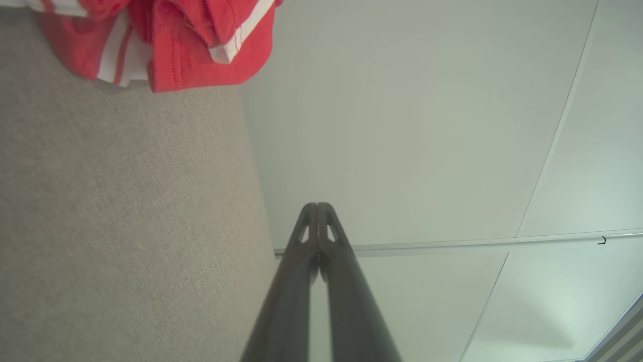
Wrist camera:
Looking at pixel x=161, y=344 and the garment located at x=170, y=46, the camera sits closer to the garment located at x=170, y=46.
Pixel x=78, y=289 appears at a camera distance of 13.0 centimeters.
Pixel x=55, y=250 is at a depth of 12.0 centimeters.
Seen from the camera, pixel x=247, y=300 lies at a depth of 35.9 centimeters.
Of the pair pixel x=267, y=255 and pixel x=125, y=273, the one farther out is pixel x=267, y=255.
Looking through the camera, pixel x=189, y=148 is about 23.5 centimeters away.
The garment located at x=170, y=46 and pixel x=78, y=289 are 14.5 centimeters apart.
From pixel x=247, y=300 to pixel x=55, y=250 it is 27.3 centimeters.
